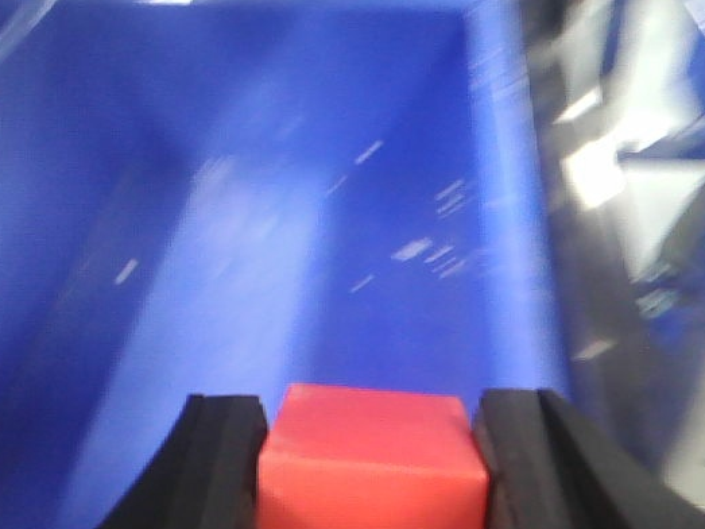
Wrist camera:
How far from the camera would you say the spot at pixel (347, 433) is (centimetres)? 10.4 cm.
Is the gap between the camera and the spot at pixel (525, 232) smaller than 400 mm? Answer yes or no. Yes.
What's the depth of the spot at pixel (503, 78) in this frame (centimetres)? 41.6 cm.
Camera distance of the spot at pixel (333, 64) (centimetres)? 53.8 cm.
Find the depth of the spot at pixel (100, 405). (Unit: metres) 0.451 m.
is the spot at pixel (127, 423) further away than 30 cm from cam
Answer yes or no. Yes.
